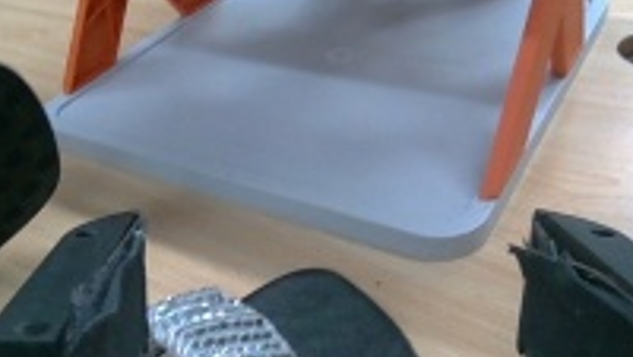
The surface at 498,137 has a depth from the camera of 0.274 metres.
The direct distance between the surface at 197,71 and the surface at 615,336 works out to 0.335 metres.
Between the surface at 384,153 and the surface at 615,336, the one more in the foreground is the surface at 615,336.
